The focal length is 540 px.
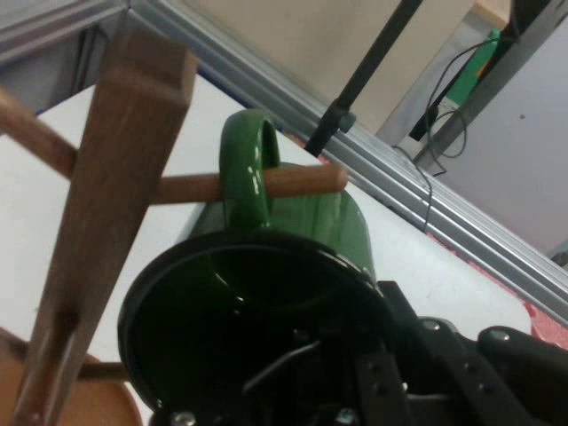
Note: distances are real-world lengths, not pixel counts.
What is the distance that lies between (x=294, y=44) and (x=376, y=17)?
0.474 feet

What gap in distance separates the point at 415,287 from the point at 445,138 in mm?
561

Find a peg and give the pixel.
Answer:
[266,185]

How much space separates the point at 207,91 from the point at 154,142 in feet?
1.922

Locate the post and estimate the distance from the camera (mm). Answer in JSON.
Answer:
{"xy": [102, 222], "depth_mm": 168}

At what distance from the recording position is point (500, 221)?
3.549 ft

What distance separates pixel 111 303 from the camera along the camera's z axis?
457 mm

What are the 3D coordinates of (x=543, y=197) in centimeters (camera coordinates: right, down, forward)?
(49.5, -2.9, 103.7)

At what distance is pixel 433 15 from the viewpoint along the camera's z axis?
80.3cm

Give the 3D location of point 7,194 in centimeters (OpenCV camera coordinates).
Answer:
(-24.2, -1.5, 47.3)

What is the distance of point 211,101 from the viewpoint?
70.0 centimetres

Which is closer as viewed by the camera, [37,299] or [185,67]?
[185,67]

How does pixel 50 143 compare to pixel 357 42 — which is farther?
pixel 357 42

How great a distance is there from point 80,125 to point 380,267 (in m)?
0.369

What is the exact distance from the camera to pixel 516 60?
1.016 metres

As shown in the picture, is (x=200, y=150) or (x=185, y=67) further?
(x=200, y=150)

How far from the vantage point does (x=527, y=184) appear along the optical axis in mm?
1034

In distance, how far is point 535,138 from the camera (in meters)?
0.990

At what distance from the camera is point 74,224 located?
0.170 meters
